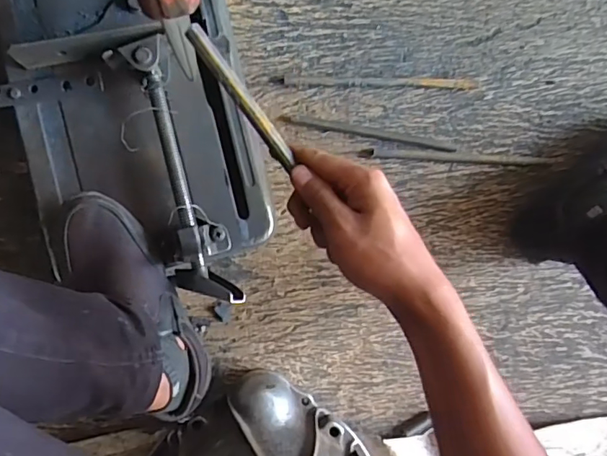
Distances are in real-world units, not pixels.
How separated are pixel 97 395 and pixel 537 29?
2.252 ft

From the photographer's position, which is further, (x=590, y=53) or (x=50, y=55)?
(x=590, y=53)

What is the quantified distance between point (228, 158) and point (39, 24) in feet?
0.842

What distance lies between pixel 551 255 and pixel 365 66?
0.338 metres

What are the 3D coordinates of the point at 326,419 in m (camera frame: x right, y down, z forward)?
(0.029, 0.237, 0.618)

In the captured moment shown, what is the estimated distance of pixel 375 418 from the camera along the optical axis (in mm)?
658

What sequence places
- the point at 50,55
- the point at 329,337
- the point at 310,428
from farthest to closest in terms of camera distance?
the point at 329,337 > the point at 310,428 > the point at 50,55

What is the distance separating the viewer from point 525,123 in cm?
67.4

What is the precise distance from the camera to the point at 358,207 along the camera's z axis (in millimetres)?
332

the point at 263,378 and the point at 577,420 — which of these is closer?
the point at 263,378

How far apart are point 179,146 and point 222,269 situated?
0.548 feet

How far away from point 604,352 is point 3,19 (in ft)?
2.813

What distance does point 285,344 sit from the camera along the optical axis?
2.134 feet

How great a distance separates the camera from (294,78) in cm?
65.1

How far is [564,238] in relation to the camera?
583 mm

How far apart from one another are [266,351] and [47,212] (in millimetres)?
311

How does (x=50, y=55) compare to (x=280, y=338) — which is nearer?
(x=50, y=55)

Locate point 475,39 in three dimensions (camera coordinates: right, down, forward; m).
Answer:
(0.231, -0.253, 0.670)

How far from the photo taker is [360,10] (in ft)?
2.163

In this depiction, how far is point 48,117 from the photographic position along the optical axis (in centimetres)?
55.9

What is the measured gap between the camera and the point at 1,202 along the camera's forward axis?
0.617m

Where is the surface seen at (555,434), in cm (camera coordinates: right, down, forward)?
(34.1, 27.9, 67.5)

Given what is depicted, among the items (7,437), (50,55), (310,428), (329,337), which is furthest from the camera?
(329,337)
